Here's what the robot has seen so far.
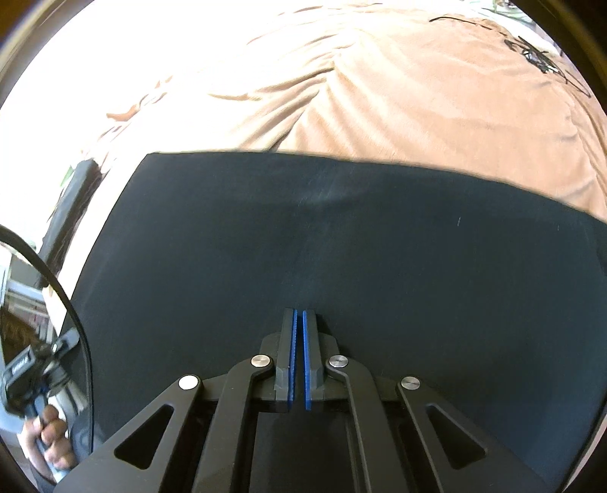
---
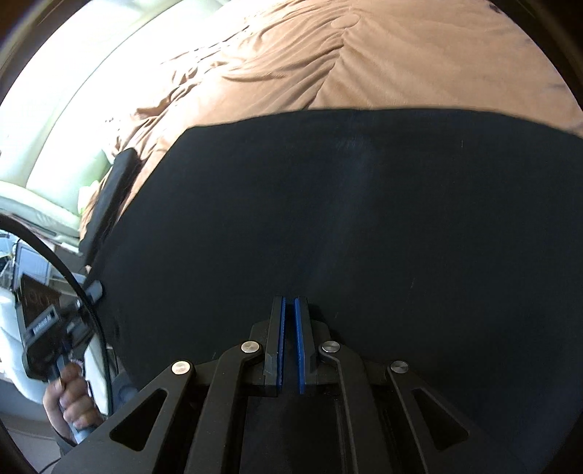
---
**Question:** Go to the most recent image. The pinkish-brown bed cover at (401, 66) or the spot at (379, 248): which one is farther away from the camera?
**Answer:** the pinkish-brown bed cover at (401, 66)

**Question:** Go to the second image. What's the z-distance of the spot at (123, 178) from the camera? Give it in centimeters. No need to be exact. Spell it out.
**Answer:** forty-one centimetres

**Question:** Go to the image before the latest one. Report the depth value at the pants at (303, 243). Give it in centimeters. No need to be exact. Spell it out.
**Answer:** fourteen centimetres

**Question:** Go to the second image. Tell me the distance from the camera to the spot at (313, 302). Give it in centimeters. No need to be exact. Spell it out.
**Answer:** twelve centimetres

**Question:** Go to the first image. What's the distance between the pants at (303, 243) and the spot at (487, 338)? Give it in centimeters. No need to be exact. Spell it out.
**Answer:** twelve centimetres

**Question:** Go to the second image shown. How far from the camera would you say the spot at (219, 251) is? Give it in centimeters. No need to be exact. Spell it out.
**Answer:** fifteen centimetres

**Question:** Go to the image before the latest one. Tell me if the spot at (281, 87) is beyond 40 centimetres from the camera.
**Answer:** no

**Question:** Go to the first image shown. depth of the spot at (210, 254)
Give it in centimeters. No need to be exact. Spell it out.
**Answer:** fifteen centimetres

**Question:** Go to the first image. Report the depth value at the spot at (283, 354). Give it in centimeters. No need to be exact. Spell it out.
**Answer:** nine centimetres

